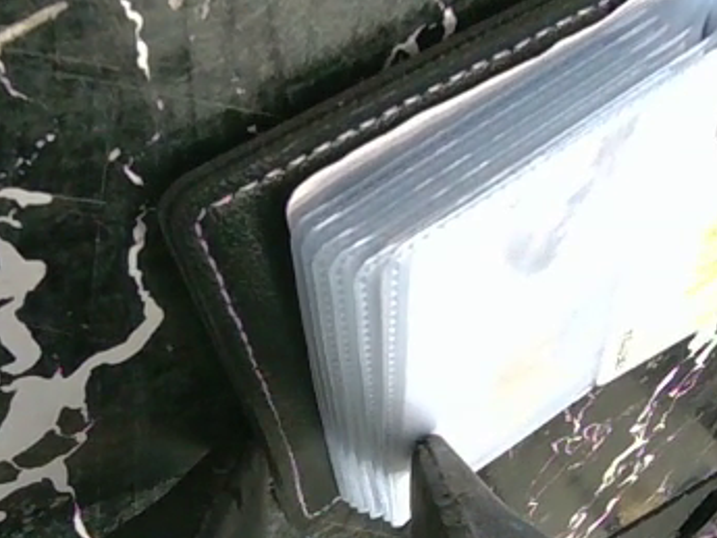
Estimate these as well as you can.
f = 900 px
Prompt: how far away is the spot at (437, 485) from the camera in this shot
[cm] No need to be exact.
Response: about 11 centimetres

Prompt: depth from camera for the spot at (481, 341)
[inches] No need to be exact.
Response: about 5 inches

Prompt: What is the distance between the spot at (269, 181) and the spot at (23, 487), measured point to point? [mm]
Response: about 59 millimetres

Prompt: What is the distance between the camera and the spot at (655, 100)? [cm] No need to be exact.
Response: about 11 centimetres

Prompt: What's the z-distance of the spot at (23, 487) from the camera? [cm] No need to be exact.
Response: about 12 centimetres

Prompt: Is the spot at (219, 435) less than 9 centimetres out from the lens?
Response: no

